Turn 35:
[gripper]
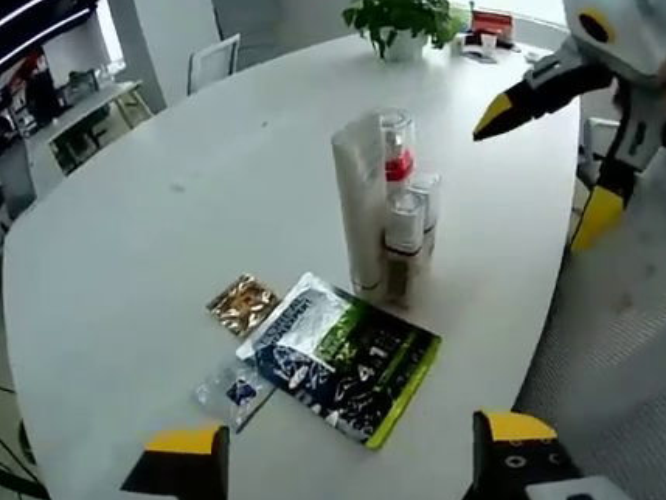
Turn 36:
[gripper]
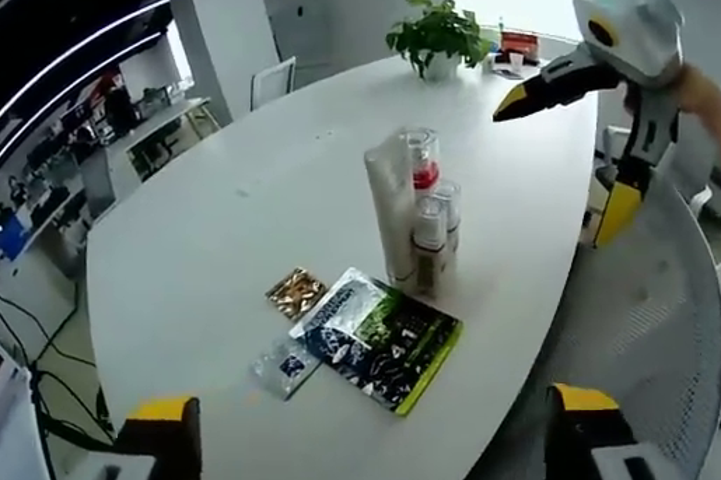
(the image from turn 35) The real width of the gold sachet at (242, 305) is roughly 0.06 metres.
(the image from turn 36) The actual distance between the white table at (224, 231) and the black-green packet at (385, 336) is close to 0.36 metres.
